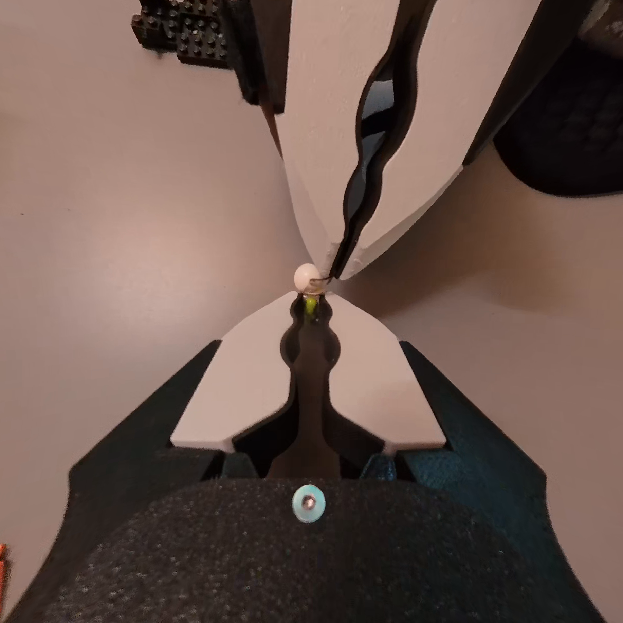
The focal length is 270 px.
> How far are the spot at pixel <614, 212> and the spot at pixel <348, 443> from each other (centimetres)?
Straight line: 25 centimetres.
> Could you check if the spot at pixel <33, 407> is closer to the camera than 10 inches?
Yes.
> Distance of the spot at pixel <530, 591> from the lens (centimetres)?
Estimated at 4 centimetres.
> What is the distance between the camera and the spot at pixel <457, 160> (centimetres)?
I'd estimate 9 centimetres.
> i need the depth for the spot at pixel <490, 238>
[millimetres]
176 millimetres from the camera.
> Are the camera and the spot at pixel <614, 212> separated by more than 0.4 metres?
No.
